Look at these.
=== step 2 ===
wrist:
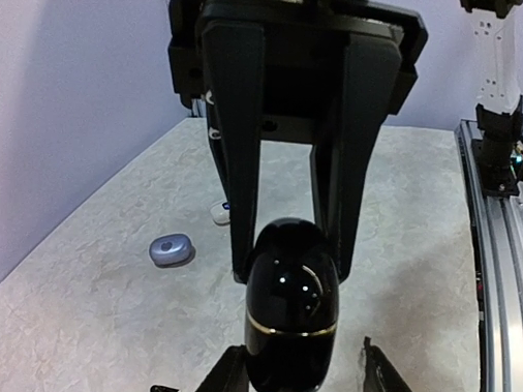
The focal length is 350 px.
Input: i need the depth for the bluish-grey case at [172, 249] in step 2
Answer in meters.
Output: 0.457
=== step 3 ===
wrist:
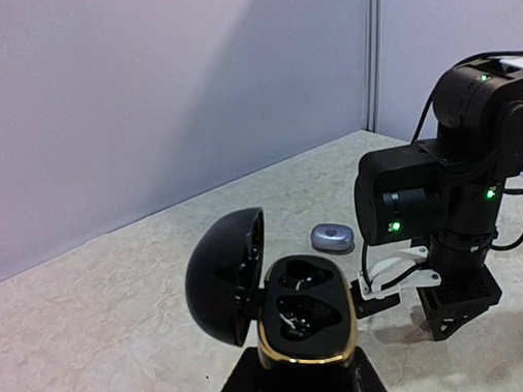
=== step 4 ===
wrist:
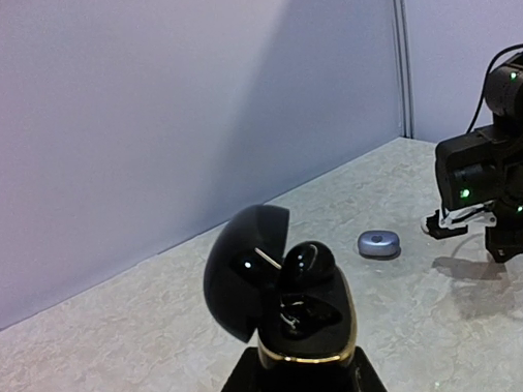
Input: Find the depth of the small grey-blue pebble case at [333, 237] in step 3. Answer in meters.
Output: 0.499
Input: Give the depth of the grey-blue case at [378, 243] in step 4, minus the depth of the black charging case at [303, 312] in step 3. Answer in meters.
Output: 0.421
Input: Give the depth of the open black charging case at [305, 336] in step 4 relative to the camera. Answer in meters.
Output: 0.070
